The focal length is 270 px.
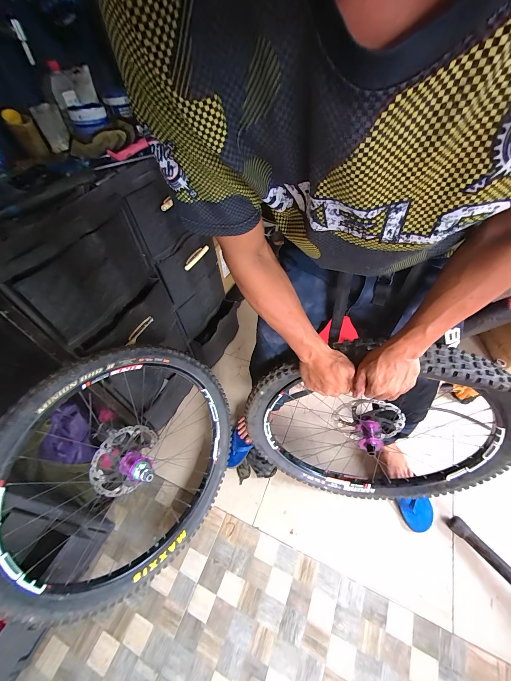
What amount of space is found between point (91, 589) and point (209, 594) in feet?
1.109

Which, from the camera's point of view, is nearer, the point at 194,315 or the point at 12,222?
the point at 12,222

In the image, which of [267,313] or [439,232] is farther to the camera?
[267,313]

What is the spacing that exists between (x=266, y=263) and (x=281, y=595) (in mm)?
958

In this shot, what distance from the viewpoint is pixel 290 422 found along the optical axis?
1.117 m

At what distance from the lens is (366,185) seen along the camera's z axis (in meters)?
0.197

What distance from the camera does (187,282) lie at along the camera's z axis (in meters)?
0.995

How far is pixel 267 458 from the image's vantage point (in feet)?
2.908

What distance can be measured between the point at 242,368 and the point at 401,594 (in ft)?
3.093

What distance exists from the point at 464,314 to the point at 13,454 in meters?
0.860

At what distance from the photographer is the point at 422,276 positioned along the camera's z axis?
1.460 feet

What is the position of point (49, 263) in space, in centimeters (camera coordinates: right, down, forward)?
(-42.0, -15.8, 54.6)

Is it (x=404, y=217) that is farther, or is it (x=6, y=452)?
(x=6, y=452)

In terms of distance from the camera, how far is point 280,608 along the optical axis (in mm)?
779

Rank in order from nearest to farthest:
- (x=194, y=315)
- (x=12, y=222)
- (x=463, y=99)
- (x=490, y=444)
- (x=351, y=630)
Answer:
(x=463, y=99)
(x=12, y=222)
(x=490, y=444)
(x=351, y=630)
(x=194, y=315)

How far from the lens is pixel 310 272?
52.2 cm

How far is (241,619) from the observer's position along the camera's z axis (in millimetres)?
774

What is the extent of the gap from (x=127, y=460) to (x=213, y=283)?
28.60 inches

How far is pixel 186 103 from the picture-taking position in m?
0.189

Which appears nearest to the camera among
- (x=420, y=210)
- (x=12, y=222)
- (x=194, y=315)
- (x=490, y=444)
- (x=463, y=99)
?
(x=463, y=99)

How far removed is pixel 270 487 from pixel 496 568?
2.244 ft

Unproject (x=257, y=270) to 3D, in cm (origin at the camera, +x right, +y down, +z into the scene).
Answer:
(0.3, -10.8, 40.9)

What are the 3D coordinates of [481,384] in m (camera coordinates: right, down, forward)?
(0.427, 0.084, 0.506)
